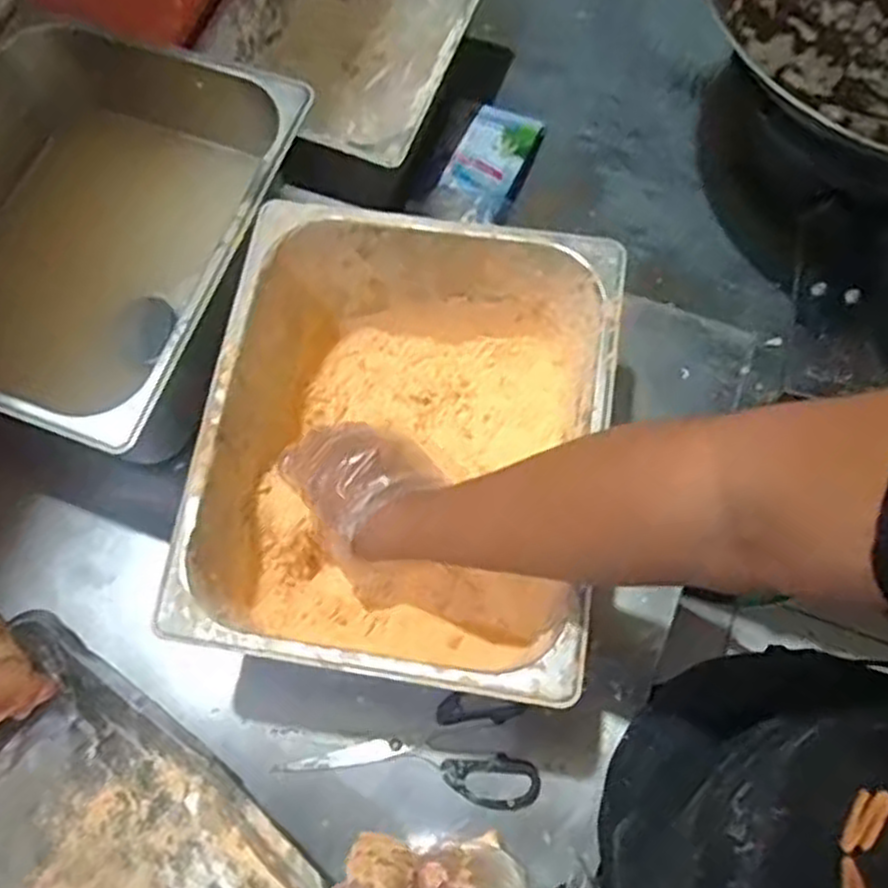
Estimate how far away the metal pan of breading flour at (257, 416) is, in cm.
58.8
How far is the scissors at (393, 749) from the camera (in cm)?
60.2
